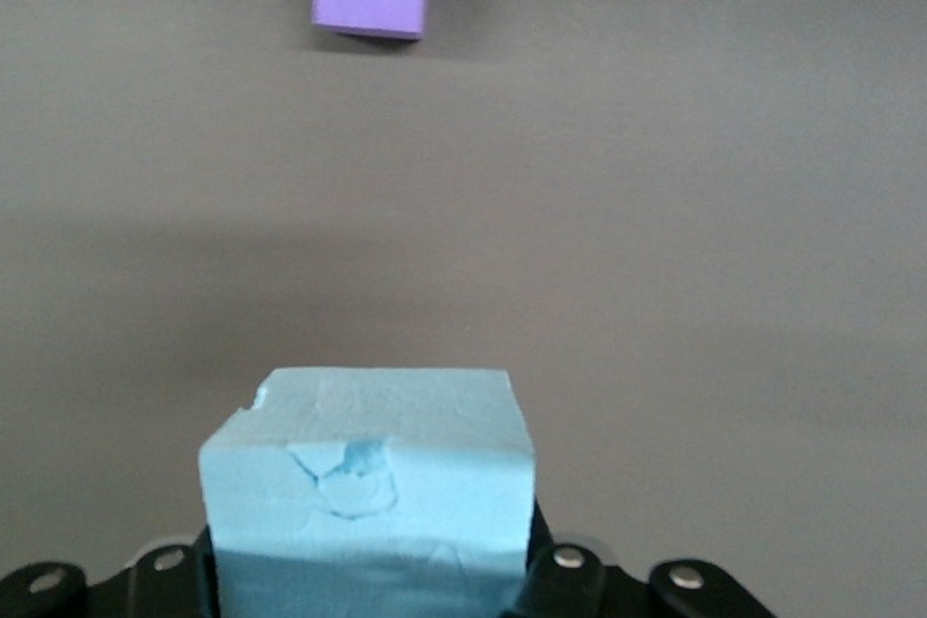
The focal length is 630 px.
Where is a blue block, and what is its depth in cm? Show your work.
Position in the image: (371, 491)
Endpoints: (209, 520), (529, 520)
Apparent size = 529 − 209 = 320 px
Real size ≈ 5.9 cm
Depth = focal length × real size / apparent size = 630 × 5.9 / 320 = 11.6 cm
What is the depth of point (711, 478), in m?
0.505
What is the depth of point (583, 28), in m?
0.410
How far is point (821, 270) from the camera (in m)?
0.451
